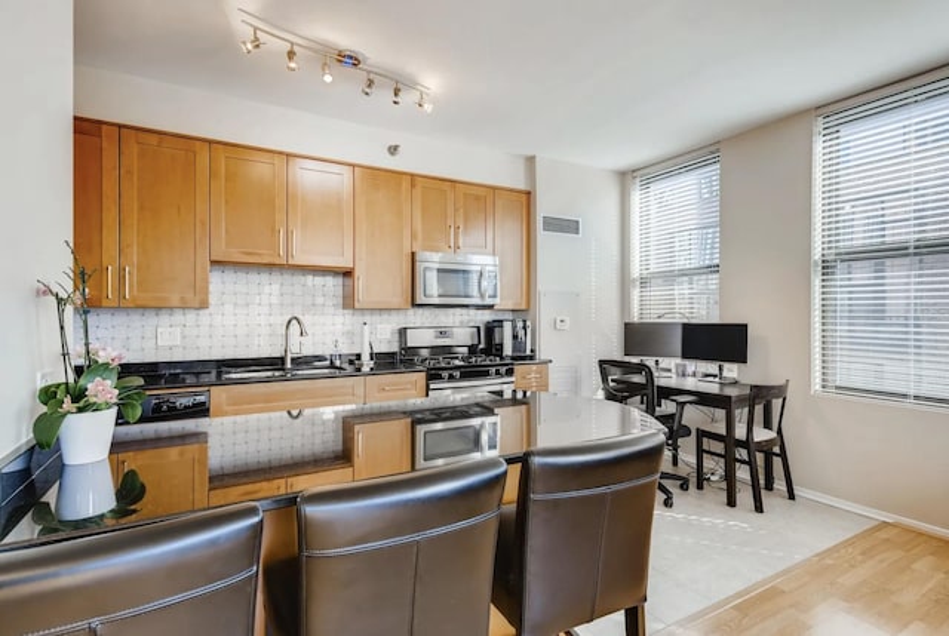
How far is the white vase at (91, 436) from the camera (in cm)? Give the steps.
Opposite edges: (58, 436), (113, 436)
Actual span ≈ 13.6 cm
Span in the image = 113 − 58 = 55 px
Focal length ≈ 470 px
Depth = focal length × actual span / span in the image = 470 × 13.6 / 55 = 116.2 cm
